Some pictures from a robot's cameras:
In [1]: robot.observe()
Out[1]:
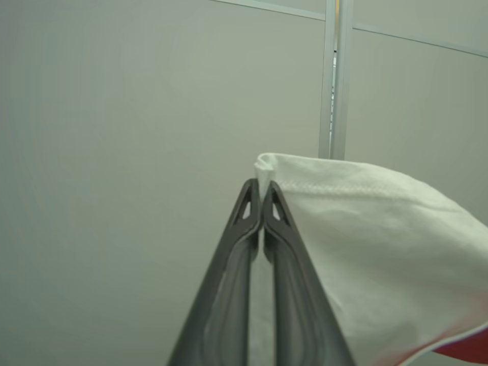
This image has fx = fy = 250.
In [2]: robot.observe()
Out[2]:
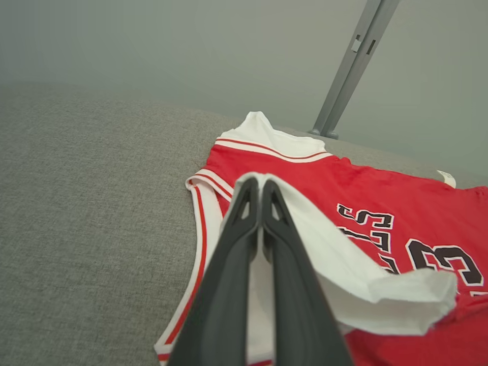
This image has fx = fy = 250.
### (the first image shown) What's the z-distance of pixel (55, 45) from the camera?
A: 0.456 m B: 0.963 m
A: 0.456 m

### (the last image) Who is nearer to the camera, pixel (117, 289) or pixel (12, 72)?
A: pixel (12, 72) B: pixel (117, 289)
B: pixel (117, 289)

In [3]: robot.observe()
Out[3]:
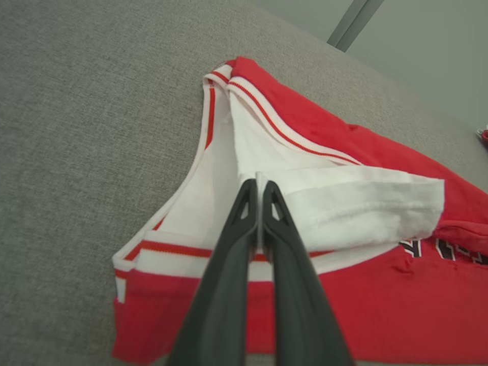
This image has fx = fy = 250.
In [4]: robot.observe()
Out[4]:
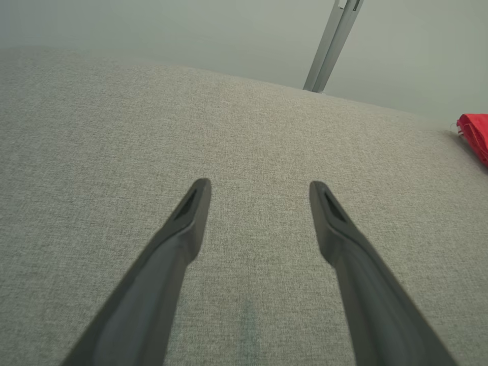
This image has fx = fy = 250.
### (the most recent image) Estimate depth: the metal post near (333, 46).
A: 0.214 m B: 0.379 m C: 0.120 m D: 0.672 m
D: 0.672 m

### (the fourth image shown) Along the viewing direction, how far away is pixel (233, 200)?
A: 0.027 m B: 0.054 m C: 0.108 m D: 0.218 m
D: 0.218 m

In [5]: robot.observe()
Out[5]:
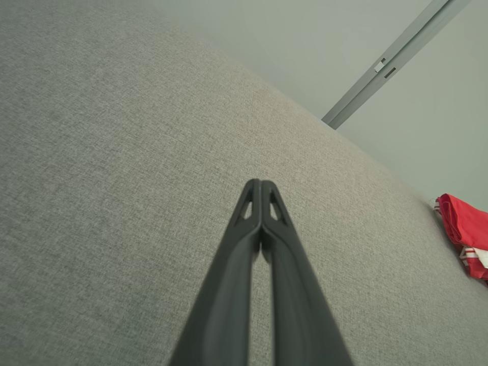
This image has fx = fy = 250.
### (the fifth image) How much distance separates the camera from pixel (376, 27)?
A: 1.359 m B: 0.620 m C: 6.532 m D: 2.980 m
B: 0.620 m

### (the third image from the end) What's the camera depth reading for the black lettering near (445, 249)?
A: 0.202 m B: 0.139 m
A: 0.202 m

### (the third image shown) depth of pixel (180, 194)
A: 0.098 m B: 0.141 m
B: 0.141 m

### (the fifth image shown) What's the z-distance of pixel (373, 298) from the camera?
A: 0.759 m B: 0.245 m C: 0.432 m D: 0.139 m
B: 0.245 m

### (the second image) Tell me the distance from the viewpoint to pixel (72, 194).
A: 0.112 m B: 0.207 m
B: 0.207 m

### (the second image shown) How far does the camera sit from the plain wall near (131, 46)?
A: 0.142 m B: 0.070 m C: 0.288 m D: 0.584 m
D: 0.584 m

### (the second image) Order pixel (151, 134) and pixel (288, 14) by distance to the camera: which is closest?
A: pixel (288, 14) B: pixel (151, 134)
B: pixel (151, 134)

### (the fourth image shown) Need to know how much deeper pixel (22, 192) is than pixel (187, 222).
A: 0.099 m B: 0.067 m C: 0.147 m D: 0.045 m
A: 0.099 m

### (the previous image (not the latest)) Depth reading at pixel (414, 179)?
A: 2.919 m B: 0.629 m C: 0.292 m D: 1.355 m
C: 0.292 m

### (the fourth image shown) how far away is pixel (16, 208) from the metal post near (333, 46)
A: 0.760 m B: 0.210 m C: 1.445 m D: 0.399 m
A: 0.760 m

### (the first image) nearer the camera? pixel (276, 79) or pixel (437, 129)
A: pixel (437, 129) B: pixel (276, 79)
B: pixel (276, 79)

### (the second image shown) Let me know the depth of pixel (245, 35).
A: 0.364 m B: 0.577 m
B: 0.577 m

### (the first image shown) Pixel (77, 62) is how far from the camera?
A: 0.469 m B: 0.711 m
A: 0.469 m

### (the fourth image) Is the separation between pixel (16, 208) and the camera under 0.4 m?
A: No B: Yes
B: Yes

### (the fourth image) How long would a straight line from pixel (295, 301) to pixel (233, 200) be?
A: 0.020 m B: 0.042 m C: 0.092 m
C: 0.092 m

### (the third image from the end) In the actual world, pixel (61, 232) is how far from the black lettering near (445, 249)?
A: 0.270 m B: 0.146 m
A: 0.270 m

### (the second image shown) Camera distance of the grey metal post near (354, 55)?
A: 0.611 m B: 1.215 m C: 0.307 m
A: 0.611 m

